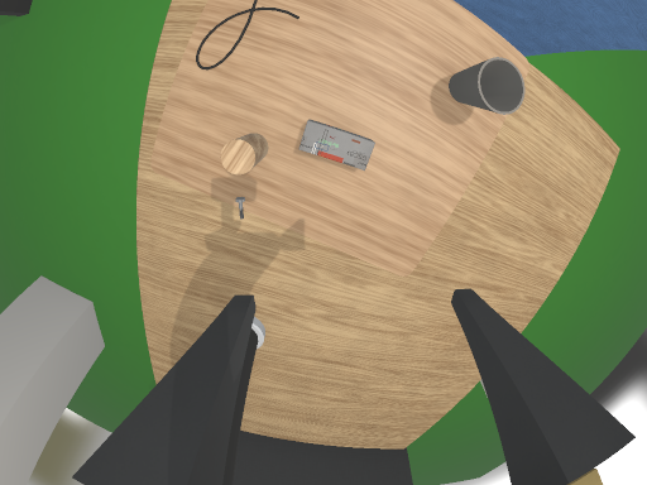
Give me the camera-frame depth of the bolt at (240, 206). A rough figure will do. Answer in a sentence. Along the camera's viewing axis, the bolt at (240, 206) is 40 centimeters out.
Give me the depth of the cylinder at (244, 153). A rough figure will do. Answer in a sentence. Along the camera's viewing axis, the cylinder at (244, 153) is 30 centimeters out.
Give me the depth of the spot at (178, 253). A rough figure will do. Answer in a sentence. Along the camera's viewing axis, the spot at (178, 253) is 45 centimeters out.
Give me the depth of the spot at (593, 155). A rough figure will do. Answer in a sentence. Along the camera's viewing axis, the spot at (593, 155) is 35 centimeters out.
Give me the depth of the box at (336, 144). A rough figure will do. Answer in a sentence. Along the camera's viewing axis, the box at (336, 144) is 33 centimeters out.
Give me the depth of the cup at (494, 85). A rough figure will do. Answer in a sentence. Along the camera's viewing axis, the cup at (494, 85) is 28 centimeters out.
